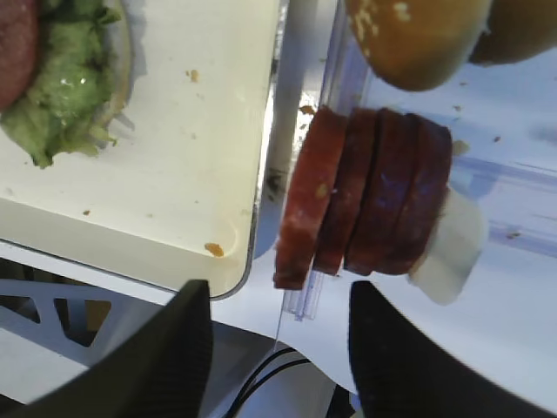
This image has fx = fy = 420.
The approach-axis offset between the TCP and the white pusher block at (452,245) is 0.9 inches.
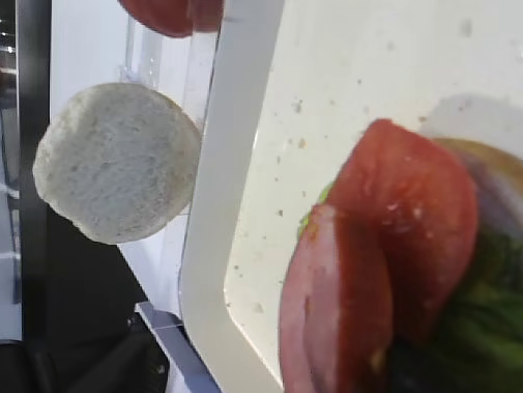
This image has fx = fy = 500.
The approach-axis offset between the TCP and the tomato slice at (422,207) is 0.8 inches.
